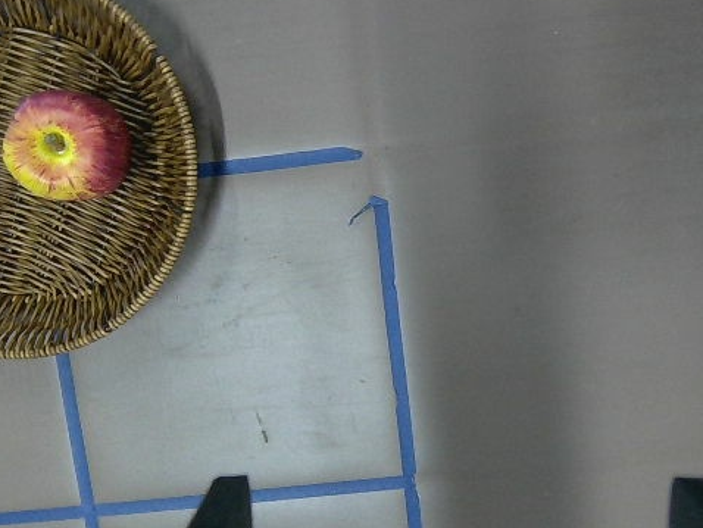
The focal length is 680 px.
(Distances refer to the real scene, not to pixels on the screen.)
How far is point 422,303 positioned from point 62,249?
252 mm

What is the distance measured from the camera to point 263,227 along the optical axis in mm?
474

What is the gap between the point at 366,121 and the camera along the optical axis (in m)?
0.459

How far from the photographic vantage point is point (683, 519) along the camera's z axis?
134mm

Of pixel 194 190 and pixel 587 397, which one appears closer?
pixel 194 190

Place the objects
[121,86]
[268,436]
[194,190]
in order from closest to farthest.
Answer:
[194,190], [121,86], [268,436]

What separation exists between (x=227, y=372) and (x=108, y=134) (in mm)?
181

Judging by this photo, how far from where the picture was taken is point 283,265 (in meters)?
0.477

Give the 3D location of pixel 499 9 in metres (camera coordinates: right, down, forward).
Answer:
(0.097, -0.167, 0.443)

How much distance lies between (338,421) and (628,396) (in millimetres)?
206

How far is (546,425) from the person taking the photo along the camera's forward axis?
47.7cm

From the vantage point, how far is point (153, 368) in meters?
0.494

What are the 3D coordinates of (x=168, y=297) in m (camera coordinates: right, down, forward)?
(-0.128, 0.024, 0.486)

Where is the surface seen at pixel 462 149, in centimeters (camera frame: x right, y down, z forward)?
(7.5, -7.8, 45.7)

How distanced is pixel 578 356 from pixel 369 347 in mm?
147

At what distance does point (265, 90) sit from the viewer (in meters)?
0.462

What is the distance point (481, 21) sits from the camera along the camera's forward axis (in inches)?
17.53

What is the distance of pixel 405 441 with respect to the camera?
486 mm

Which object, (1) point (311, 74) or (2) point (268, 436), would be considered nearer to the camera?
(1) point (311, 74)

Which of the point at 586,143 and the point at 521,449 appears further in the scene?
the point at 521,449

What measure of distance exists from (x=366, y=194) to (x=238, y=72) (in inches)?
4.63

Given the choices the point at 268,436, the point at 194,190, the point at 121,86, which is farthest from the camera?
the point at 268,436

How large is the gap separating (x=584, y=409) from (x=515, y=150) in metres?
0.189
